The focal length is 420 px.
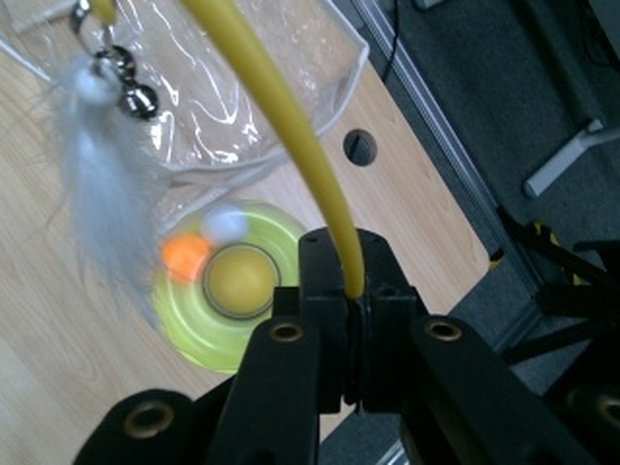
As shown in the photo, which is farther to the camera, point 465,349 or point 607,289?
point 607,289

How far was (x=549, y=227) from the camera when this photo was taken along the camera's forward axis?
1.579 metres

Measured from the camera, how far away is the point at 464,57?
4.918 ft

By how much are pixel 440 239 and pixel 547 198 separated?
4.090 ft

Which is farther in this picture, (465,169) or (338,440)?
(465,169)

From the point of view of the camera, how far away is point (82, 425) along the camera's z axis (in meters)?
0.398

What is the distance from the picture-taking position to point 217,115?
472 mm

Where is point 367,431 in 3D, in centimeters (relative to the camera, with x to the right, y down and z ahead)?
(17.3, 60.2, 127.5)

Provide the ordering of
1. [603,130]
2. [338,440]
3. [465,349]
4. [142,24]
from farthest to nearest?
[603,130], [338,440], [142,24], [465,349]

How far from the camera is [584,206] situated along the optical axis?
5.445 feet

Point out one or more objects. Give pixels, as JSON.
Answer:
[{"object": "yellow wand", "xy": [283, 107]}]

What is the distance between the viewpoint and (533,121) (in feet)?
5.233

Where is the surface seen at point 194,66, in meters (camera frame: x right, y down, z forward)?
(-0.129, -0.185, 0.467)

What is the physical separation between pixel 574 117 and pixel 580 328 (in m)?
0.907

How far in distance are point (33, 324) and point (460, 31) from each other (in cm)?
158.4

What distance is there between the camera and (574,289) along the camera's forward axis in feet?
4.501

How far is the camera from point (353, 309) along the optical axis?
0.084 metres

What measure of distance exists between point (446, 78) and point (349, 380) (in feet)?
5.121
